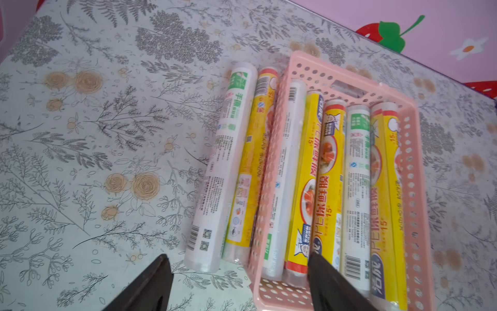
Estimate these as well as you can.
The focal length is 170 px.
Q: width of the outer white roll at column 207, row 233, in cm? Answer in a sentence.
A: The breadth of the outer white roll at column 207, row 233 is about 4.4 cm.
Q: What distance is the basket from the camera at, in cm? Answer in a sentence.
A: In camera coordinates, the basket has a depth of 31.4 cm.
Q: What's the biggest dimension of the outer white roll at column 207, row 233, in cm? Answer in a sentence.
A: In the real world, the longest dimension of the outer white roll at column 207, row 233 is about 29.6 cm.
